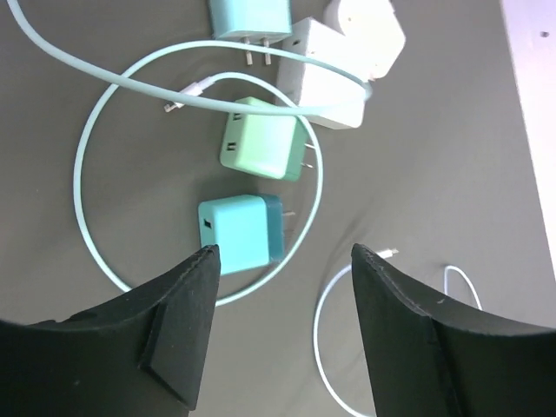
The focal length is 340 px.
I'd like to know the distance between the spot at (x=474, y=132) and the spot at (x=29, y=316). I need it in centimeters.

44.1 centimeters

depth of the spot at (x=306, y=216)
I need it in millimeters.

251 millimeters

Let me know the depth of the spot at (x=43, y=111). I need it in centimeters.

15.1 centimeters

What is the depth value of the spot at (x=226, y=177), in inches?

8.2 inches

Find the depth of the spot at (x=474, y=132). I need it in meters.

0.394 meters

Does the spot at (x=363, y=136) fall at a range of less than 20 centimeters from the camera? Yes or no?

no

